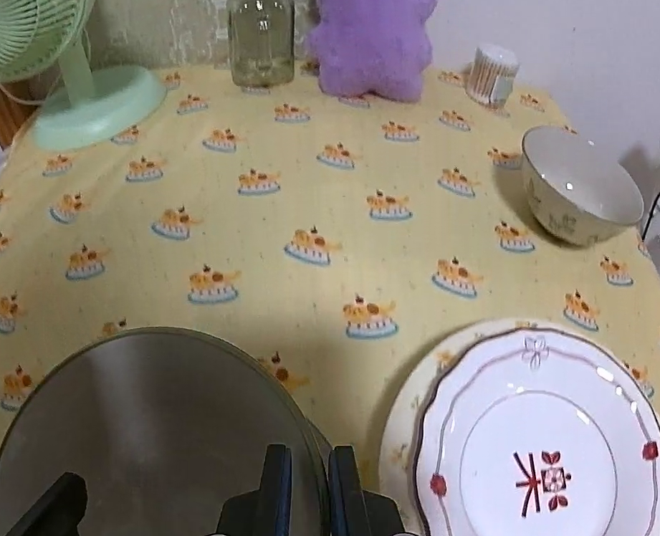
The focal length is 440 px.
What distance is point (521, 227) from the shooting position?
0.38 meters

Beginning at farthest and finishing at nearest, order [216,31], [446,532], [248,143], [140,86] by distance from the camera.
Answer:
[216,31] → [140,86] → [248,143] → [446,532]

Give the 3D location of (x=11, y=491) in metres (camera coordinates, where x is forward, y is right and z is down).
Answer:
(0.114, -0.117, 0.076)

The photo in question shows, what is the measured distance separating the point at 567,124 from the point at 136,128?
21.41 inches

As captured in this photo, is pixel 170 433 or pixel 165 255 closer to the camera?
pixel 170 433

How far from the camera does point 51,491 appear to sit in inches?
4.27

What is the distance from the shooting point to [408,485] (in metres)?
0.20

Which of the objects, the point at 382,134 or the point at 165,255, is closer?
the point at 165,255

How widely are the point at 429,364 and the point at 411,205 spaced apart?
179 millimetres

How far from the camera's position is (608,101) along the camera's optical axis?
59.5 centimetres

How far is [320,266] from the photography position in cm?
33.6

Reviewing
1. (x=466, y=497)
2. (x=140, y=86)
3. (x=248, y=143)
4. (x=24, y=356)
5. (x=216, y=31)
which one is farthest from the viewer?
(x=216, y=31)

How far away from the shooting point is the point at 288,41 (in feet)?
1.51

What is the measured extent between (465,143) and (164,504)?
1.443 ft

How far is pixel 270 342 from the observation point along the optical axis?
11.53 inches

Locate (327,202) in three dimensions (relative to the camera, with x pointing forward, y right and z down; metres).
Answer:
(0.380, -0.002, -0.057)

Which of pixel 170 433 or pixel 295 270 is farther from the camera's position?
pixel 295 270

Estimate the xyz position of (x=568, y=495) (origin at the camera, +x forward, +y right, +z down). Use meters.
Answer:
(0.214, 0.149, 0.130)

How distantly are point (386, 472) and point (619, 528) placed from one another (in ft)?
0.52

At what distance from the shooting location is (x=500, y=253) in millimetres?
360

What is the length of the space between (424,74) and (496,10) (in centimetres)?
14.5

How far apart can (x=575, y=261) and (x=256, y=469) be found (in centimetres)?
34.9

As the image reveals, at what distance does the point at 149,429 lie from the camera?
0.15 m
